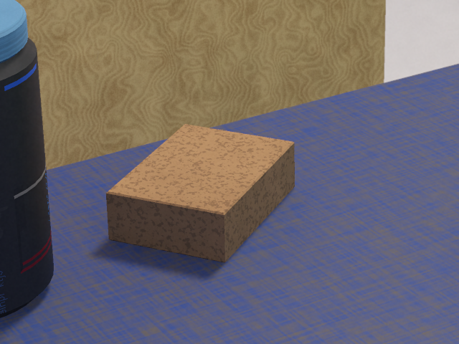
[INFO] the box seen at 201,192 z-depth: 0.821 meters
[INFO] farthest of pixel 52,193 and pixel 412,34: pixel 412,34
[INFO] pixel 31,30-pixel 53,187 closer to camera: pixel 53,187
